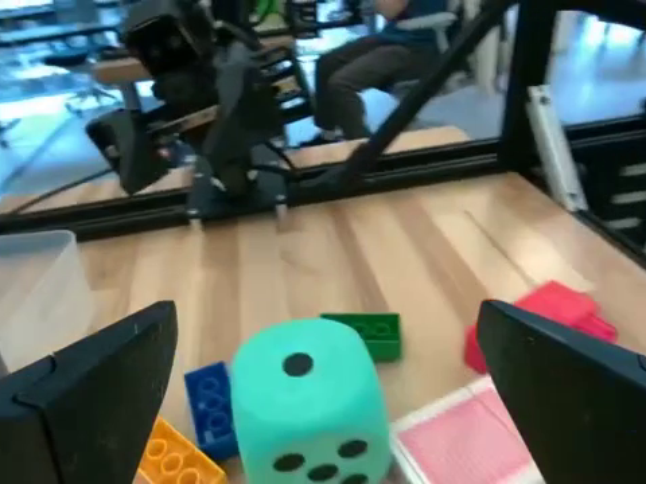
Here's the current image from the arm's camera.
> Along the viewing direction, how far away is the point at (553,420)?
8.3 centimeters
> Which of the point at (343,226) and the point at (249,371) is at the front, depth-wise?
the point at (249,371)
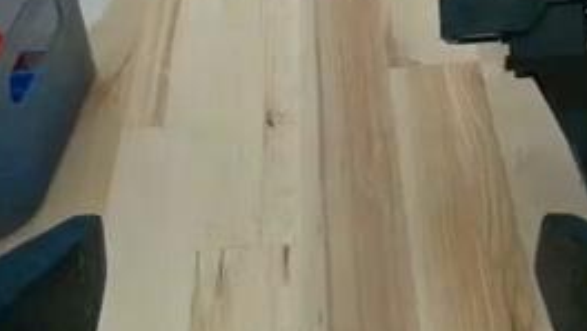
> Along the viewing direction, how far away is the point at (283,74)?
36.1 centimeters
